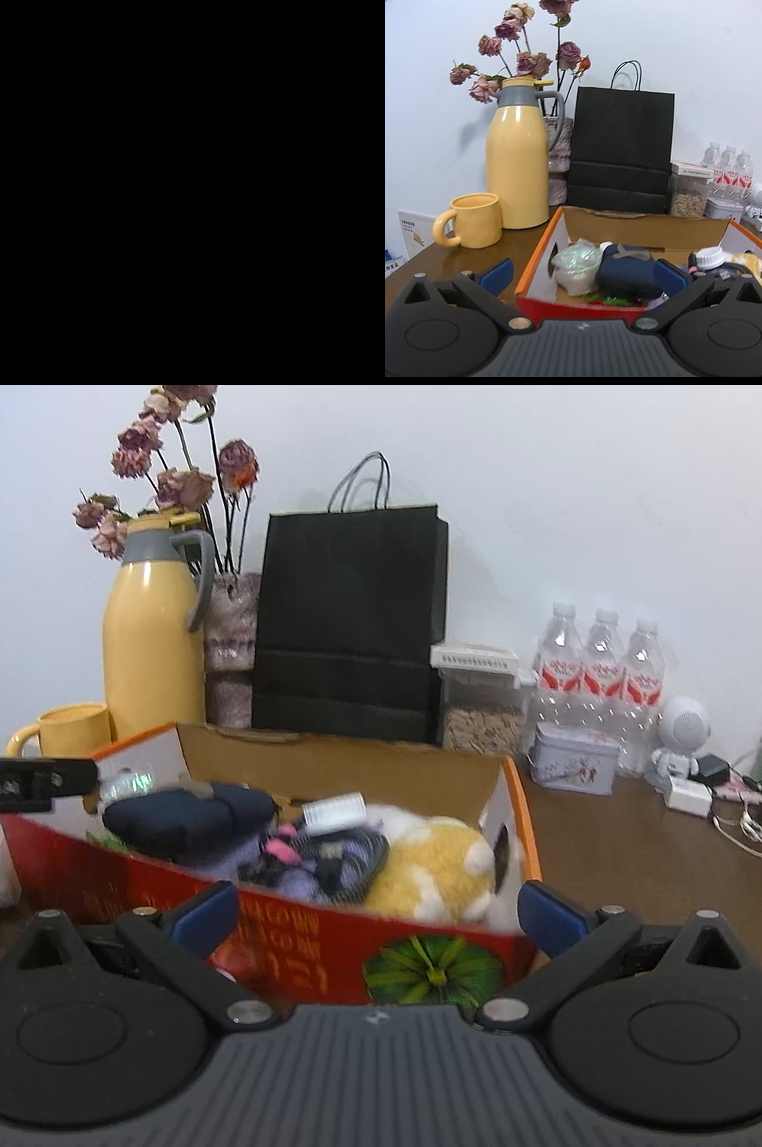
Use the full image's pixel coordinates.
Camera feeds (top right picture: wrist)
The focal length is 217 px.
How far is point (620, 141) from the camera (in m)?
0.51
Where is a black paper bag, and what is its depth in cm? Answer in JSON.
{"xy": [621, 150], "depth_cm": 51.4}
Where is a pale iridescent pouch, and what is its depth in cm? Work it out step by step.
Position in the image: (577, 267)
Endpoints: (557, 284), (602, 254)
Span in the image = √((602 - 557)² + (284 - 254)²) = 54 px
True span ≈ 6.4 cm
Distance = focal length · true span / span in the image = 217 · 6.4 / 54 = 25.7 cm
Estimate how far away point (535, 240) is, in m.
0.39
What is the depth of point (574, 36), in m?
0.52
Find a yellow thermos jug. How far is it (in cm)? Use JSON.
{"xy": [520, 162], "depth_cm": 39.2}
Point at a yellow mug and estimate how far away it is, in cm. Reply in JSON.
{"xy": [476, 220], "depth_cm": 32.5}
